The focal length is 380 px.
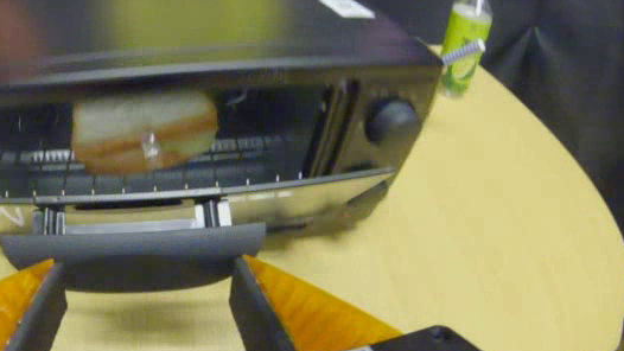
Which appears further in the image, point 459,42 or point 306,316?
point 459,42

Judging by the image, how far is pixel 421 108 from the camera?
25.1 centimetres

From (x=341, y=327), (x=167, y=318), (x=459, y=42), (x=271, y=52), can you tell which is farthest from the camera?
(x=459, y=42)

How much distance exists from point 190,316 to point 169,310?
0.017 metres

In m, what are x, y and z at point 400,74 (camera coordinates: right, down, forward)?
(0.058, -0.065, 0.223)

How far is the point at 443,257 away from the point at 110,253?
0.304m

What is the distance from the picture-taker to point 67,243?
0.132m

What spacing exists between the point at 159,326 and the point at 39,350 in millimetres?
165

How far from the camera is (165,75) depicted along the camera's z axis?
0.167 meters

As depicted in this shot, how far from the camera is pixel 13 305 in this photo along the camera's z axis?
0.091 m

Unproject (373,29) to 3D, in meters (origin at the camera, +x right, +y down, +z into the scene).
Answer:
(0.050, -0.111, 0.249)

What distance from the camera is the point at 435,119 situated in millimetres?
523

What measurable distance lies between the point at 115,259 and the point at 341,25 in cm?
21.3

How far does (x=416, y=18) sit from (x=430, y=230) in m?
0.688

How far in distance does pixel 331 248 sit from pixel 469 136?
297mm

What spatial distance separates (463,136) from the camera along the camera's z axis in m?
0.503

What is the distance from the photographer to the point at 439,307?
305mm

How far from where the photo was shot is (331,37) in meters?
0.225

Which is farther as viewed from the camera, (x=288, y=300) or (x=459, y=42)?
(x=459, y=42)

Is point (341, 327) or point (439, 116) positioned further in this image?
point (439, 116)

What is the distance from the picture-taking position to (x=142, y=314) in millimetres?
245

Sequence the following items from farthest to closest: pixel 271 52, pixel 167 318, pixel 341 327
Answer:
1. pixel 167 318
2. pixel 271 52
3. pixel 341 327

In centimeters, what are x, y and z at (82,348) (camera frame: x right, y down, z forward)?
(-14.0, 14.9, 20.9)
